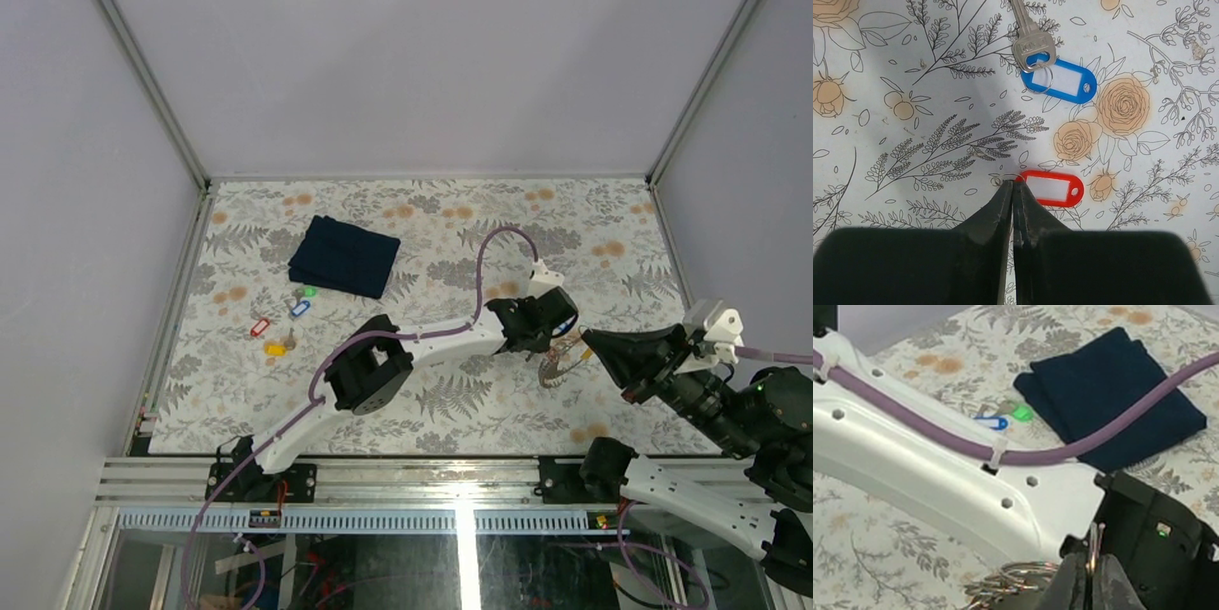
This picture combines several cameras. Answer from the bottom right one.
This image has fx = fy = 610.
- camera range to point 1178,340 (millimetres): 897
- point 985,421 depth from viewpoint (millimetres): 802
- estimated 3D distance, point 1203,324 to point 999,345 (millimetres): 313
